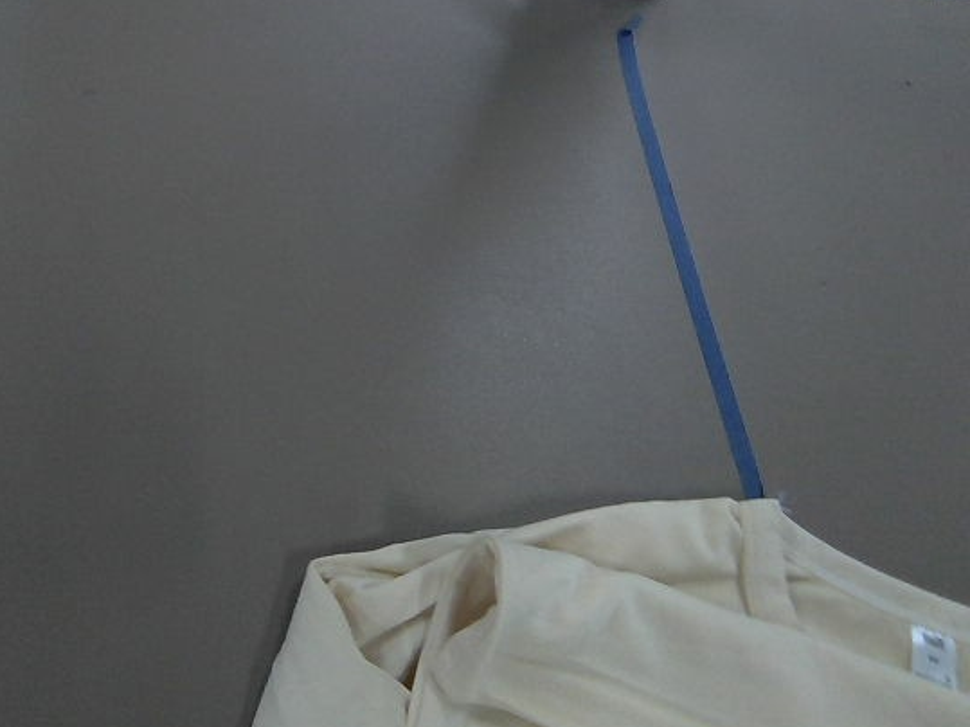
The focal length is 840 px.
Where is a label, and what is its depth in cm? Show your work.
Location: (931, 648)
Edge pixels: (934, 630), (934, 682)
Apparent size = 682 - 630 = 52 px
Physical size: about 2.0 cm
Distance = focal length * physical size / apparent size = 840 * 2.0 / 52 = 32.3 cm
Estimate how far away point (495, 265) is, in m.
0.38
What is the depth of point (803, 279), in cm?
41.4
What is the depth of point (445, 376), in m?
0.35
